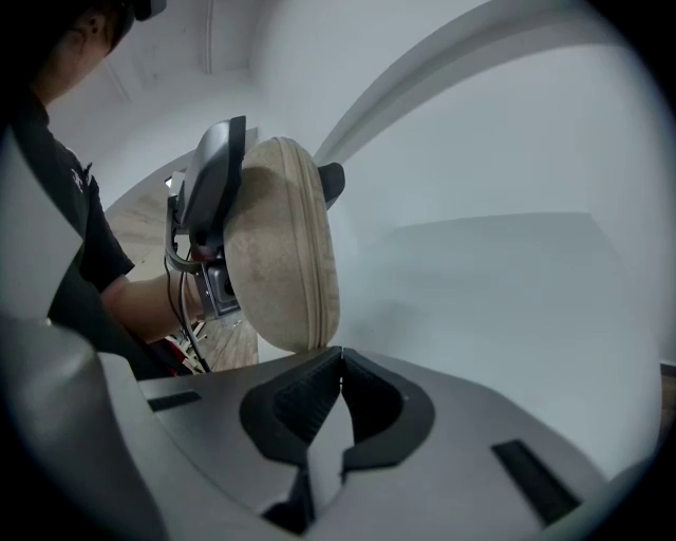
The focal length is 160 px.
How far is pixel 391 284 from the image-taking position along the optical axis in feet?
1.588

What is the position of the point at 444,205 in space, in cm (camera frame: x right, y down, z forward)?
(57.6, -37.0, 75.5)

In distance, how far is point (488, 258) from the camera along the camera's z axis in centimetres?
35.3

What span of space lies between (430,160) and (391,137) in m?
0.280

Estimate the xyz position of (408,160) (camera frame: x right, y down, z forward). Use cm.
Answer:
(39.2, -64.5, 76.6)

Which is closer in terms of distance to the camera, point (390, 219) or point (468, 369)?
point (468, 369)

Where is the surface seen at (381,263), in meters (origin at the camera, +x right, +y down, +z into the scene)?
(0.178, -0.036, 0.665)

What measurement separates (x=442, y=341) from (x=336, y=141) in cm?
141.2

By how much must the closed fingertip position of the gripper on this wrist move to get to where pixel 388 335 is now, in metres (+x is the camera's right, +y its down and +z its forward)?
(0.107, 0.079, 0.206)

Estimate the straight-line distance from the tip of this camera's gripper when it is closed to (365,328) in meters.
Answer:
0.279

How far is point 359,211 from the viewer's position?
137.3 cm

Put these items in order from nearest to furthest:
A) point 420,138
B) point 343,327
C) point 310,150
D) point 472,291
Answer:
point 472,291 < point 343,327 < point 420,138 < point 310,150

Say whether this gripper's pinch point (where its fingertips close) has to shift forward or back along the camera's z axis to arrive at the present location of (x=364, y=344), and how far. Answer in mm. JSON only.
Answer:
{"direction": "forward", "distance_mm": 211}

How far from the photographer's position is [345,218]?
1.600 metres

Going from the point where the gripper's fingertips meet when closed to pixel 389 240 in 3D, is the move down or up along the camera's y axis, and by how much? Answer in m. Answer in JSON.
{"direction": "up", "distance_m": 0.244}

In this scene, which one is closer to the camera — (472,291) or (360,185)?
(472,291)

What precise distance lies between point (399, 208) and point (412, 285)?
2.591 feet

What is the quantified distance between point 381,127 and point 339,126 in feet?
0.924

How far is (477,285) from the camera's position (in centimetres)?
29.8

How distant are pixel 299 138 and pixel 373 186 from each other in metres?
0.832

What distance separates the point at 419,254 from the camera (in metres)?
0.579

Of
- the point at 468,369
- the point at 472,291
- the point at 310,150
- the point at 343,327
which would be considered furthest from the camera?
the point at 310,150

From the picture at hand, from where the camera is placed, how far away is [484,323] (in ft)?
0.711

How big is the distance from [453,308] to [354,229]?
140.8 cm

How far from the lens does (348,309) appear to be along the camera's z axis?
1.552ft

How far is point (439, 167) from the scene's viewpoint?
2.145ft

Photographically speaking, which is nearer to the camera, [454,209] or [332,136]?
[454,209]
